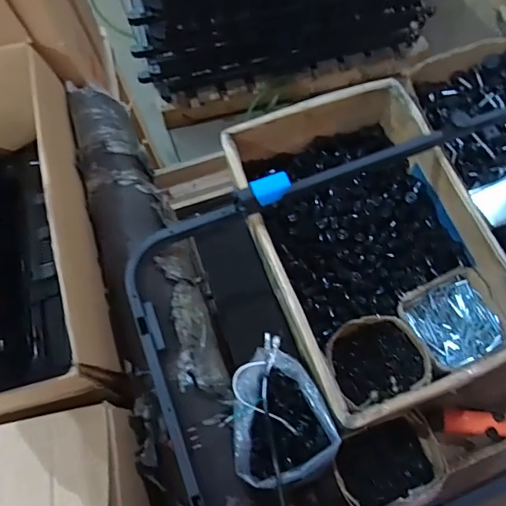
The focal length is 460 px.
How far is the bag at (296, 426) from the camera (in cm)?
64.3
